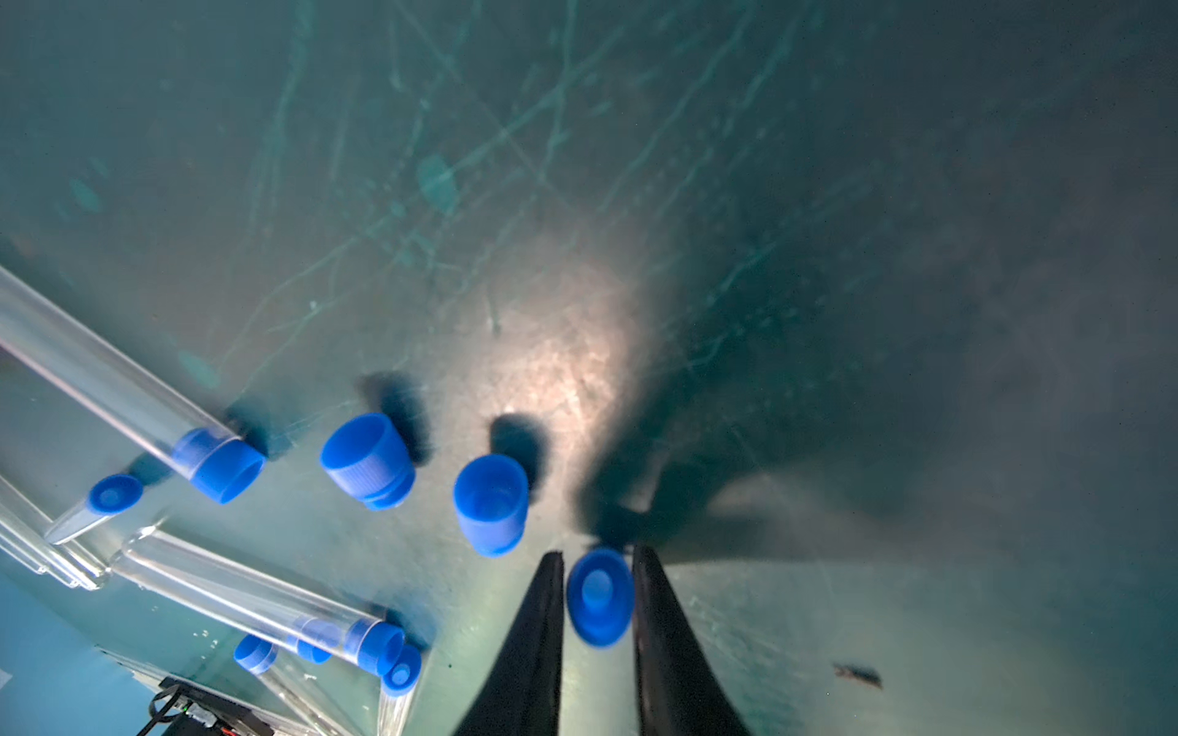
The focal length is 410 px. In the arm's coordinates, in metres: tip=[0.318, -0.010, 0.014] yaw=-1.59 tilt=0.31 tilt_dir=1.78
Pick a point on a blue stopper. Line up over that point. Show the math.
Blue stopper: at (492, 481)
Spot straight below the gripper: (592, 579)
Error right in the picture ~ -0.021 m
Error up in the picture ~ 0.025 m
Picture right, in the arm's axes = (cos(yaw), sin(yaw)) = (cos(-1.59), sin(-1.59)) = (-0.019, -1.000)
Picture up, in the arm's axes = (-sin(yaw), cos(yaw)) = (1.000, -0.019)
Move = error right * picture right + error up * picture up = -0.021 * (-0.019, -1.000) + 0.025 * (1.000, -0.019) = (0.025, 0.021) m
Target = tip + move = (0.318, -0.010) + (0.025, 0.021) = (0.343, 0.011) m
Length of the move = sqrt(0.025**2 + 0.021**2) = 0.033 m
Lined up before moving (within 0.02 m)? 0.033 >= 0.02, so no
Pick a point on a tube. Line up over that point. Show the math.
Tube: at (210, 584)
Spot straight below the gripper: (592, 579)
Error right in the picture ~ -0.186 m
Error up in the picture ~ -0.097 m
Picture right, in the arm's axes = (cos(yaw), sin(yaw)) = (cos(-1.59), sin(-1.59)) = (-0.019, -1.000)
Picture up, in the arm's axes = (-sin(yaw), cos(yaw)) = (1.000, -0.019)
Move = error right * picture right + error up * picture up = -0.186 * (-0.019, -1.000) + (-0.097) * (1.000, -0.019) = (-0.093, 0.188) m
Target = tip + move = (0.318, -0.010) + (-0.093, 0.188) = (0.225, 0.178) m
Length of the move = sqrt((-0.093)**2 + 0.188**2) = 0.210 m
Lined up before moving (within 0.02 m)? 0.210 >= 0.02, so no
